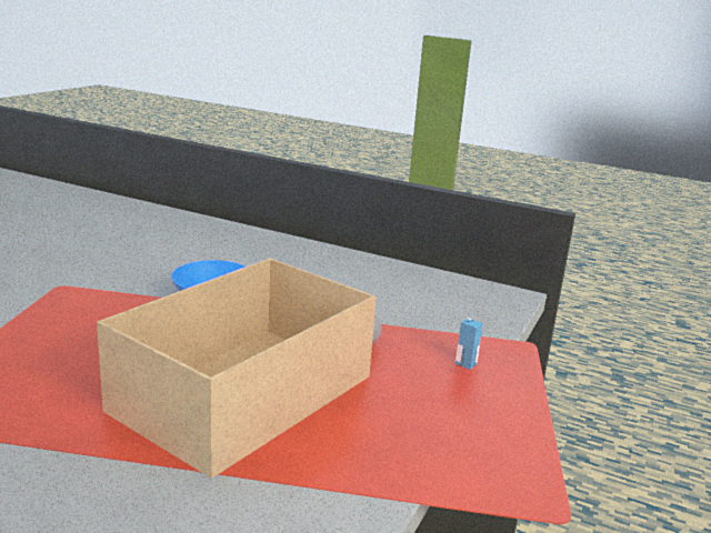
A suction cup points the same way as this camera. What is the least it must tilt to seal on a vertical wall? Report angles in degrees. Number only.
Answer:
22
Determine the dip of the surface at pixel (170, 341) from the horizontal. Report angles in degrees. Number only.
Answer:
90
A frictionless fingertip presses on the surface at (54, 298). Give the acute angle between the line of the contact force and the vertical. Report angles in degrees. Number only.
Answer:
0
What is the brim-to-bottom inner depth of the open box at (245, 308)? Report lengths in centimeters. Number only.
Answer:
9.4
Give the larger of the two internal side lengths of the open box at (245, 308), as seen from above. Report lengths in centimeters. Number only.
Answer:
22.6
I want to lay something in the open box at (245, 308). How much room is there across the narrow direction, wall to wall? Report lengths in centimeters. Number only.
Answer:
14.4
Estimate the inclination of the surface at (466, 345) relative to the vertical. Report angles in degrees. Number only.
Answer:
0
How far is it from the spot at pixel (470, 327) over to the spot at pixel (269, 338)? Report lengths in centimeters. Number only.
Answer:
23.5
